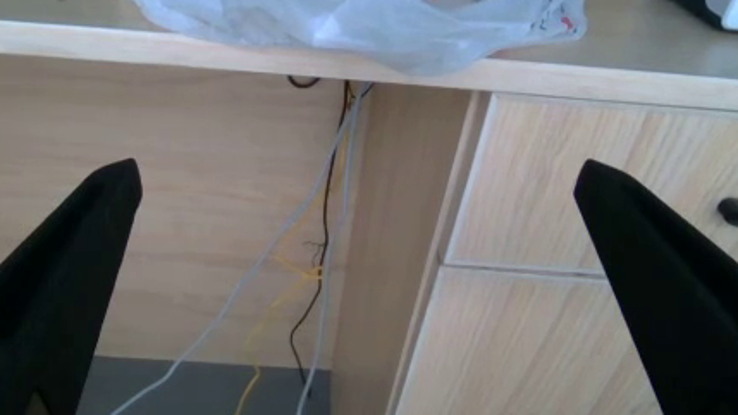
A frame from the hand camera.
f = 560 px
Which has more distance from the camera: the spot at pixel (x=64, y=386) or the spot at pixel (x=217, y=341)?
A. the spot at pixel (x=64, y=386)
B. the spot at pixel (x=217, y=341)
B
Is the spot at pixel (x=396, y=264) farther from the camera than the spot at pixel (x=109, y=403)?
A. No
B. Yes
A
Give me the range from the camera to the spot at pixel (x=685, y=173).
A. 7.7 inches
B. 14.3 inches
B
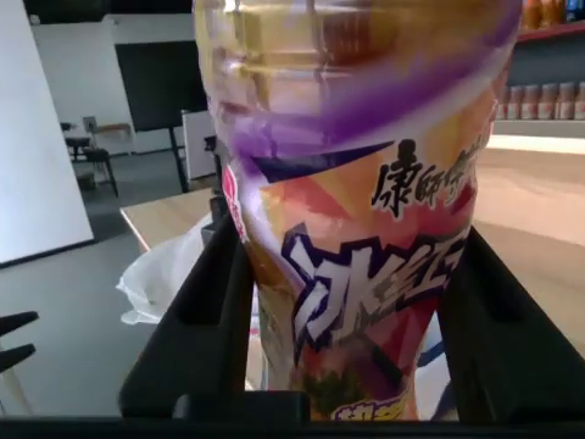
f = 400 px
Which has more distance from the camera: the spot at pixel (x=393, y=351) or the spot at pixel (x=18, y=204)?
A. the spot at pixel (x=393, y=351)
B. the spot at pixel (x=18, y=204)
B
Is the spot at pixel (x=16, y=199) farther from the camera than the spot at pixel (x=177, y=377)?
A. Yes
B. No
A
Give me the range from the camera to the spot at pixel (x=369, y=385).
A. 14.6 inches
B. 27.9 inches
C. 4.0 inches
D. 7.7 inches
C
